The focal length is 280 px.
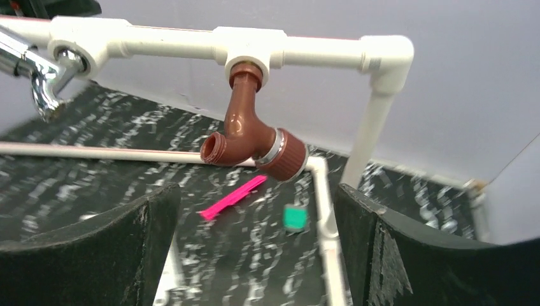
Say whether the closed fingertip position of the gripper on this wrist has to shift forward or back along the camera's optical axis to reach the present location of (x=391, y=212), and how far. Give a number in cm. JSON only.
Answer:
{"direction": "back", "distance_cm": 5.2}

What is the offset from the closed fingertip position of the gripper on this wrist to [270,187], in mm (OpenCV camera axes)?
(9, 54, 469)

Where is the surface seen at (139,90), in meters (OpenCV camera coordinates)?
(-0.395, -0.198, 0.830)

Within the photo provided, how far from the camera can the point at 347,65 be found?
0.830ft

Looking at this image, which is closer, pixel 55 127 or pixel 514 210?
pixel 514 210

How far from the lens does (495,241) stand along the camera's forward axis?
1.842ft

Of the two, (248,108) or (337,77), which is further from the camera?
(337,77)

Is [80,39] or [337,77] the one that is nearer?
[80,39]

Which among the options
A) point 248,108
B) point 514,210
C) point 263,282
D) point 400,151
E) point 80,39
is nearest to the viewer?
point 248,108

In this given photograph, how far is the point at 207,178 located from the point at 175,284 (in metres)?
0.24

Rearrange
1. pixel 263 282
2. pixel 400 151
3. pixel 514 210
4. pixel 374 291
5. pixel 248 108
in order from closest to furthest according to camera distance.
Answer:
pixel 374 291, pixel 248 108, pixel 263 282, pixel 514 210, pixel 400 151

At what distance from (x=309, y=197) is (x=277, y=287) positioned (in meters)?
0.21

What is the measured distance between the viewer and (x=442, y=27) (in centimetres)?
48.9

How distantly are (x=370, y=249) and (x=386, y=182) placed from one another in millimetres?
605

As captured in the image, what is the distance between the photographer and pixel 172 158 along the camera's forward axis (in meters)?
0.64

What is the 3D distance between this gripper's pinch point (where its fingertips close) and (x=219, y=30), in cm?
16.7

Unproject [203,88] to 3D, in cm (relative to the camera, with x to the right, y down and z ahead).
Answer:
(-18.3, -18.4, 75.0)

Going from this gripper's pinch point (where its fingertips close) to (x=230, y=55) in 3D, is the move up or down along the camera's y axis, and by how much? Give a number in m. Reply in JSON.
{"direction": "up", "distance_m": 0.099}

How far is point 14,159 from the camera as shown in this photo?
0.63 meters

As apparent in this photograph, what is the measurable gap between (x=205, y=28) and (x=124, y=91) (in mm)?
372

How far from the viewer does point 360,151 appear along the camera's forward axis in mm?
341

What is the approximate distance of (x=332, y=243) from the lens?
49.8 centimetres

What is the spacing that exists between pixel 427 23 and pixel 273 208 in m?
0.45

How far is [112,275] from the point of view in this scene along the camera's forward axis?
0.279ft

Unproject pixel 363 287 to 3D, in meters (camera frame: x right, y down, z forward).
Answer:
(0.035, 0.050, 0.104)

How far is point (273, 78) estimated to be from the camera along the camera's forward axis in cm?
66.4

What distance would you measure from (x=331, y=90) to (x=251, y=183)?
28.1 centimetres
